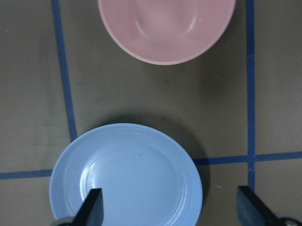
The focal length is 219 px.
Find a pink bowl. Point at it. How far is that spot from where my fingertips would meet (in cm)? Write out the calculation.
Where the fingertips would meet: pixel (167, 191), depth ≈ 16.0 cm
Pink bowl: pixel (165, 28), depth ≈ 27.0 cm
Forward = object depth − fingertip depth = 27.0 − 16.0 = 11.0 cm
Right of the fingertips ≈ 0.5 cm
Down from the fingertips ≈ -16.2 cm
Distance = √(forward² + right² + down²) = √(11.0² + 0.5² + (-16.2)²) = 19.6 cm
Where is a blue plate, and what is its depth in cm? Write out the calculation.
Pixel: (126, 174)
Edges: (51, 174), (199, 174)
Size in the image = 199 − 51 = 148 px
True size ≈ 19.1 cm
Depth = focal length × true size / size in the image = 219 × 19.1 / 148 = 28.3 cm
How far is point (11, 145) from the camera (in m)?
0.30
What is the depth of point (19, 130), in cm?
30.2
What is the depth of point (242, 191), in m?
0.14
